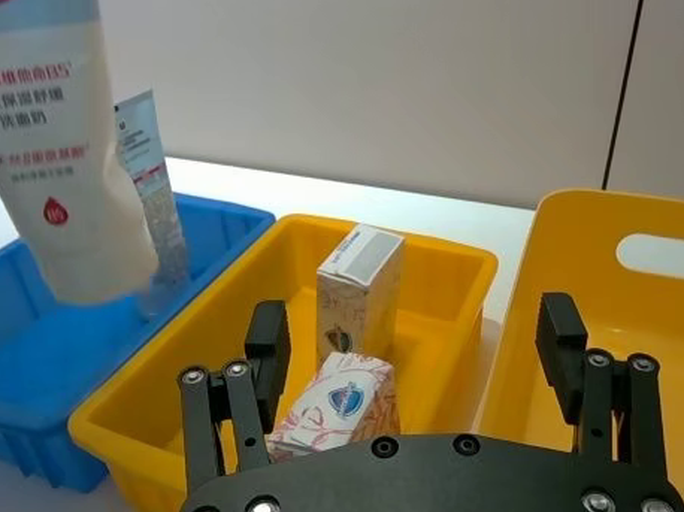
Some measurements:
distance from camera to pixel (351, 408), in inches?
About 9.8 in.

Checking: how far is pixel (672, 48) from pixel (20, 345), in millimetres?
About 590 mm.

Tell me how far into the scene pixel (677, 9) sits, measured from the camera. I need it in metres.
About 0.464 m.

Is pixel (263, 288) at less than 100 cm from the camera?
Yes.

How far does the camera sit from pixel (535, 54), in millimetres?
About 529 mm.

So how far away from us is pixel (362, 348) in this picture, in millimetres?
About 350 mm.

